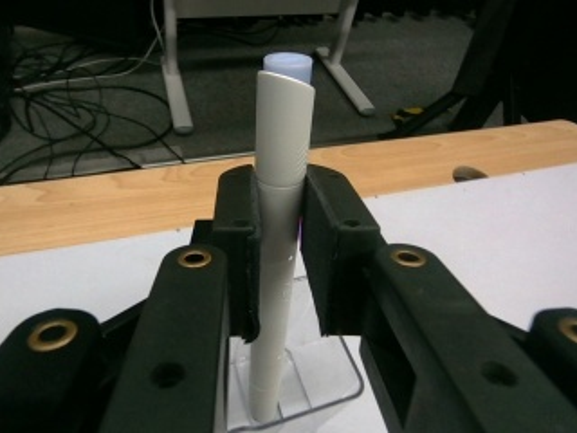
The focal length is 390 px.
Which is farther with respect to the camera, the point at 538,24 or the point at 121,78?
the point at 121,78

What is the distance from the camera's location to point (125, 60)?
70.29 inches

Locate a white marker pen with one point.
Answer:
(278, 224)

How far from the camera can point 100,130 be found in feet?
4.708

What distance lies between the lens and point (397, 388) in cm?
7.3

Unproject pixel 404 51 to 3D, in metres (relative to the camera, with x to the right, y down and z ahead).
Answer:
(0.639, -0.916, 2.231)

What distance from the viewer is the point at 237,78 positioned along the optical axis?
70.50 inches

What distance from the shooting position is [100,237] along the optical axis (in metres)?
0.340

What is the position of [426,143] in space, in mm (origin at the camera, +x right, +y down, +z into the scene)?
(175, -94, 519)

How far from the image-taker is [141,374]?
0.049m

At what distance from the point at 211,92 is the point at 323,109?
49.1 centimetres

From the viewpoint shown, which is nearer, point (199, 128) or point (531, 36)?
point (531, 36)

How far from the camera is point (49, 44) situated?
176.9cm

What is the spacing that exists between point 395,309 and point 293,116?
51mm

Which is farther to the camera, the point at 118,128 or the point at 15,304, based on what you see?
the point at 118,128

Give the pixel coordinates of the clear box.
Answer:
(321, 379)

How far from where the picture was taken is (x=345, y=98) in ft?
5.876

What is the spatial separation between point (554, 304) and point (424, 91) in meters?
1.784

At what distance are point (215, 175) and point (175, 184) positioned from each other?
1.70 inches
